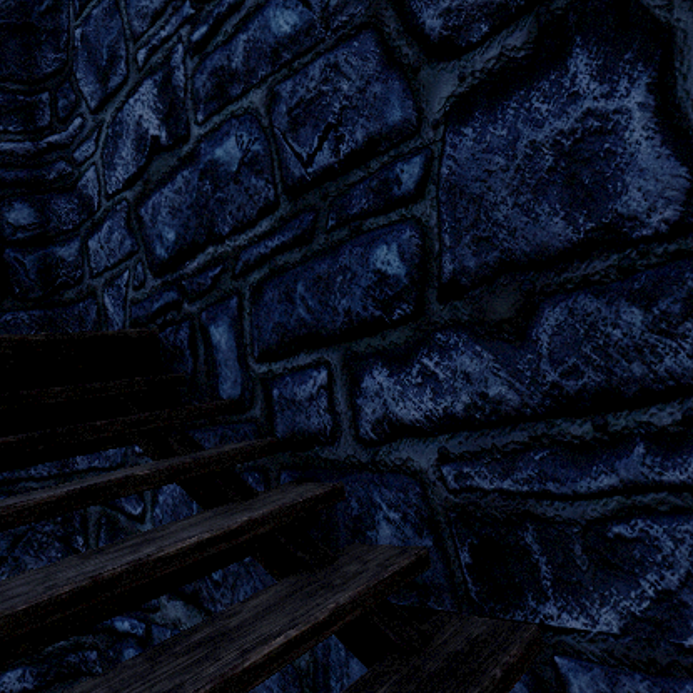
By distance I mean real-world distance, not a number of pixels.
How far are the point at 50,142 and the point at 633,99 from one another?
423cm

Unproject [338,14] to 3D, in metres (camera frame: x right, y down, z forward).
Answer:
(-0.03, -1.40, 2.12)

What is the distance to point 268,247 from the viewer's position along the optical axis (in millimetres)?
2527

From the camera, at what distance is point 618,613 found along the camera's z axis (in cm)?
154

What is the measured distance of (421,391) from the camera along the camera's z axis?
197cm

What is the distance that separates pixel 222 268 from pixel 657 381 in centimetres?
209

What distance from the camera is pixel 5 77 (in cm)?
419

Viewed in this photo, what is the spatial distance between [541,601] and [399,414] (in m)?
0.75

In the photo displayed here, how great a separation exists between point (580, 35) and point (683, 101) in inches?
14.9

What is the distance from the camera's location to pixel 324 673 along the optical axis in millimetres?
2430

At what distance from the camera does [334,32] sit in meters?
2.14

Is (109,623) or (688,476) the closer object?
(688,476)

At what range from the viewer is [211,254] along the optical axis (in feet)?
9.37

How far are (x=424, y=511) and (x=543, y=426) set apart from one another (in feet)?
1.93

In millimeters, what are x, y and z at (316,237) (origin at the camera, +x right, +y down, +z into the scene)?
(-123, -479, 2296)

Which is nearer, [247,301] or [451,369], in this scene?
[451,369]

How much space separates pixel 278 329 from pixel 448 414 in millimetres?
968

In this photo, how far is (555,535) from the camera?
1.65 metres

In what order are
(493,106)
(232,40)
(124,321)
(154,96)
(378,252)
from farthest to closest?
(124,321)
(154,96)
(232,40)
(378,252)
(493,106)

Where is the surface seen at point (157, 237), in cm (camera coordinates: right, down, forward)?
(-111, -66, 323)

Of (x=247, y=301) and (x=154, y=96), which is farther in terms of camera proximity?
(x=154, y=96)

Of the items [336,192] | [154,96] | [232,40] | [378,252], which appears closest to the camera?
[378,252]

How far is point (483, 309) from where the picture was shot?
1.76m
